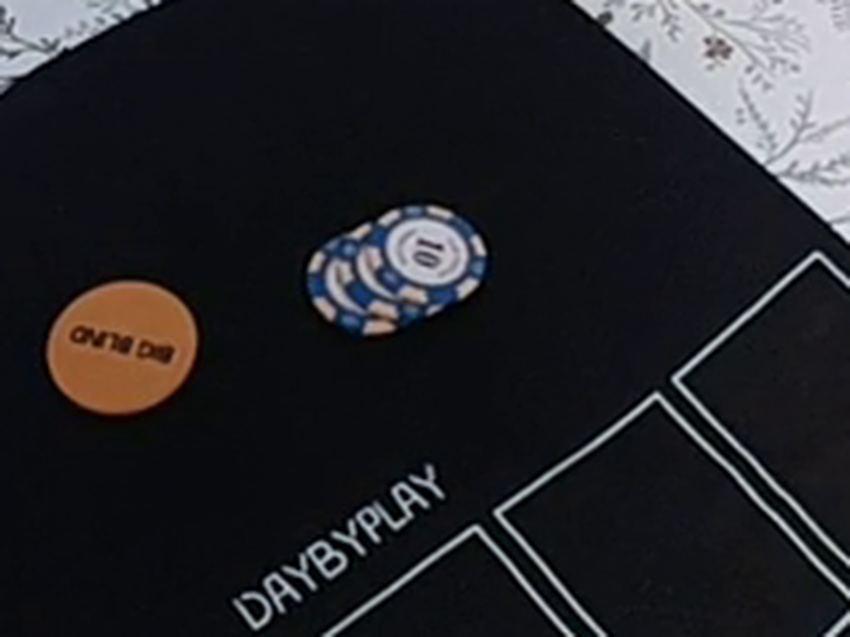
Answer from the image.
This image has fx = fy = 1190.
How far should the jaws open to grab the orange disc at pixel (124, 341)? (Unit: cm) Maybe 4.8 cm.
